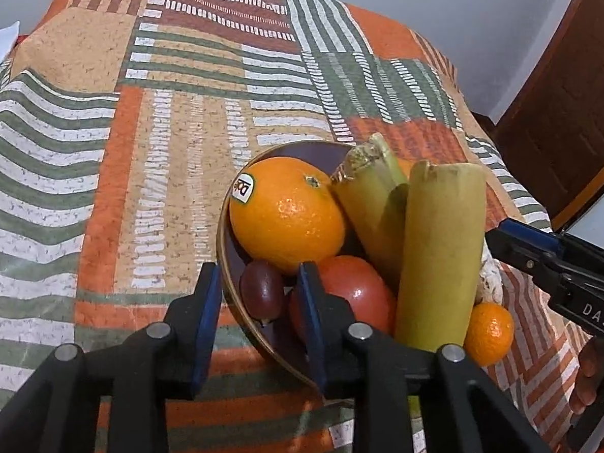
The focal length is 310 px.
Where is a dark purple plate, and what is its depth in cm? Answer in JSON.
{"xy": [233, 297], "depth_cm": 13.6}
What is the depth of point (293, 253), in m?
0.140
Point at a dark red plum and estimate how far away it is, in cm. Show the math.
Position in the image: (262, 290)
Edge pixels: (240, 294), (283, 289)
Apparent span = sqrt((283 - 240)^2 + (294 - 289)^2) = 43 px
Physical span: about 2.0 cm
Depth = focal length * physical span / apparent span = 310 * 2.0 / 43 = 14.4 cm
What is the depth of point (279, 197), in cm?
13.9
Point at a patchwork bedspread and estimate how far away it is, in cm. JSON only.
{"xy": [57, 195], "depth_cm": 16.3}
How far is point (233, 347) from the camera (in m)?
0.134
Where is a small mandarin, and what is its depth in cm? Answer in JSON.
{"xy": [489, 333], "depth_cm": 11.7}
